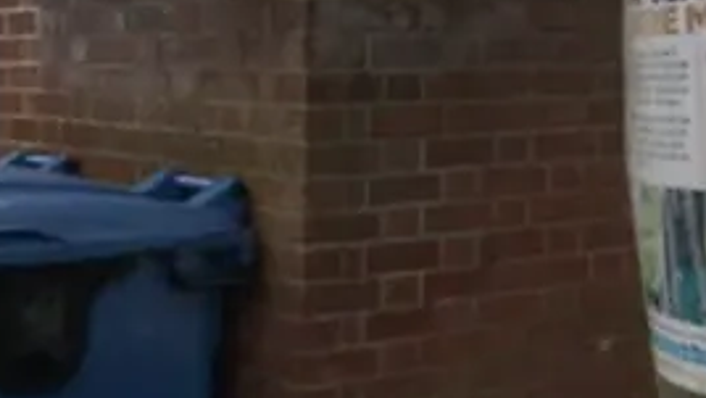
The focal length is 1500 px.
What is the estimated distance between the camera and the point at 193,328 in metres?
3.32

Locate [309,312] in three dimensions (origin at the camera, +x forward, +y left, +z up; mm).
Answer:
(3322, 96, -250)

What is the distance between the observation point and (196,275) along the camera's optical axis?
10.7 ft

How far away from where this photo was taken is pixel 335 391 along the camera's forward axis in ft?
11.1

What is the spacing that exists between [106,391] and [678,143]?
1.98 m

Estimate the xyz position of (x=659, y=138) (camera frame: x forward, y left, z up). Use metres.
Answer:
(1.46, -0.29, 0.06)

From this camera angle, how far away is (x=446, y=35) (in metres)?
3.53

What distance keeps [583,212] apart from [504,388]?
0.50 m

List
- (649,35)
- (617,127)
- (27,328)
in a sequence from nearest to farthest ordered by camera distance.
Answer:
(649,35), (27,328), (617,127)

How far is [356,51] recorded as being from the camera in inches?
131

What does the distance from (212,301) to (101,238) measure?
1.27 ft

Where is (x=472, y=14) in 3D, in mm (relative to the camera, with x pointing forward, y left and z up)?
(3580, -278, 433)

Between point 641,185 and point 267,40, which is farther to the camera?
point 267,40

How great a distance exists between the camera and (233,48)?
11.2 feet

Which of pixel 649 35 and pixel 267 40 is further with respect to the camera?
pixel 267 40

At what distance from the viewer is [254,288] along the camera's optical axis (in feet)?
11.2

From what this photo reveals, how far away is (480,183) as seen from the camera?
3649mm

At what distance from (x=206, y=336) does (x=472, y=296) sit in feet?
2.25

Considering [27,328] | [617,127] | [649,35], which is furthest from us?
[617,127]

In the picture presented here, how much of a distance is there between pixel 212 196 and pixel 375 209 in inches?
14.5

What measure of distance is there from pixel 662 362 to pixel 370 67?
1.91 meters

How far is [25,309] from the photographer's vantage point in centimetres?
300
